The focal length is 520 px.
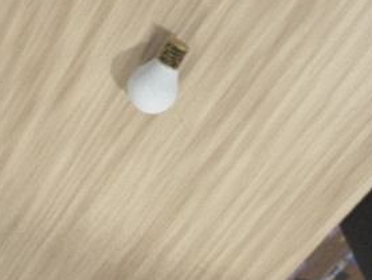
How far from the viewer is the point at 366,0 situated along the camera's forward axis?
0.966 feet

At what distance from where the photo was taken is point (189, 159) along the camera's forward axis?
339 millimetres

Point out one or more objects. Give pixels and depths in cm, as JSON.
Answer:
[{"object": "bulb", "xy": [157, 78], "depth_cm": 28.8}]

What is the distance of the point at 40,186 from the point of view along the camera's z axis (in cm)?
34.7

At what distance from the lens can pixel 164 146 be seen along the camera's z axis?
335 millimetres

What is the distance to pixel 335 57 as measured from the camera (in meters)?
0.309

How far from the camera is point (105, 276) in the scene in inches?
14.96

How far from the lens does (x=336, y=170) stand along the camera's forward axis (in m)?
0.343

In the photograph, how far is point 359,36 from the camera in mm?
304
